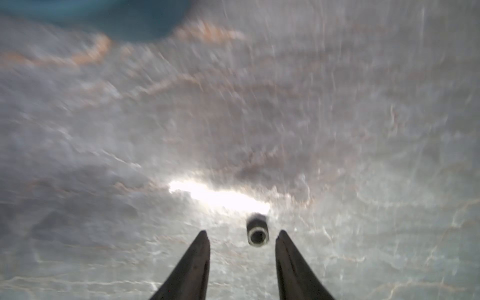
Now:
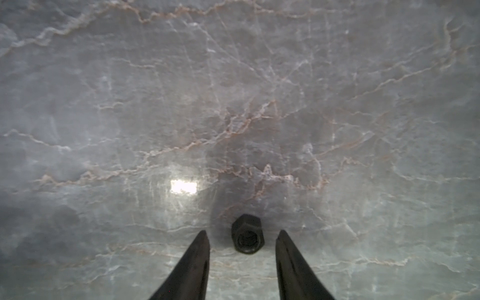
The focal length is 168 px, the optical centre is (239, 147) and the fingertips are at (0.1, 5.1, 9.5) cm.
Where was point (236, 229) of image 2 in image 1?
[249, 229]
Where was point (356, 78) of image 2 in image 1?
[335, 135]
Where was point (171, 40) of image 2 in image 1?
[219, 102]
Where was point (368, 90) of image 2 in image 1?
[343, 143]
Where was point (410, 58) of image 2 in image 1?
[369, 126]
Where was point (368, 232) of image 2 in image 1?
[338, 237]
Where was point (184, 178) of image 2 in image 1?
[217, 191]
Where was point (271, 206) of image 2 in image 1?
[274, 214]
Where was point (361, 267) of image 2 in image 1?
[333, 261]
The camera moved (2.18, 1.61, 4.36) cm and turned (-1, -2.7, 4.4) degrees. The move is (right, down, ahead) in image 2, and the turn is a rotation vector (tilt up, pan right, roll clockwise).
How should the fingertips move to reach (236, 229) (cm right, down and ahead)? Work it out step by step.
In image 1: (249, 229)
Lens distortion: small
Without the rotation = (249, 229) rotated by (1, 2.7, -4.4) degrees = (263, 224)
Parallax in x = 263 - 236 = 27 px
Pixels from centre = 263 - 239 = 24 px
Depth = (focal length * move right - pixels from centre * move ahead) / parallax = (168 * 2.18 - 24 * 4.36) / 27 = (366.24 - 104.64) / 27 = 261.6 / 27 = 9.7 cm
Right of the camera: about -0.2 cm
Down from the camera: about 4.4 cm
From the fingertips = (right, down, depth) - fingertips = (-0.2, 4.4, 9.7) - (0.1, 5.1, 9.5) = (-0.3, -0.7, 0.2) cm
If I closed now, would that point be between the fingertips? yes
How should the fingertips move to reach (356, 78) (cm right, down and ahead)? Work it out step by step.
In image 1: (335, 135)
Lens distortion: small
Without the rotation = (335, 135) rotated by (1, 2.7, -4.4) degrees = (345, 124)
Parallax in y = 124 - 78 = 46 px
Pixels from centre = 124 - 147 = -23 px
Depth = (focal length * move down - pixels from centre * move ahead) / parallax = (168 * 1.61 - (-23) * 4.36) / 46 = (270.48 - (-100.28)) / 46 = 370.76 / 46 = 8.1 cm
Right of the camera: about 5.6 cm
Down from the camera: about -3.1 cm
From the fingertips = (right, down, depth) - fingertips = (5.6, -3.1, 8.1) - (0.1, 5.1, 9.5) = (5.5, -8.2, -1.4) cm
If I closed now, would that point be between the fingertips? no
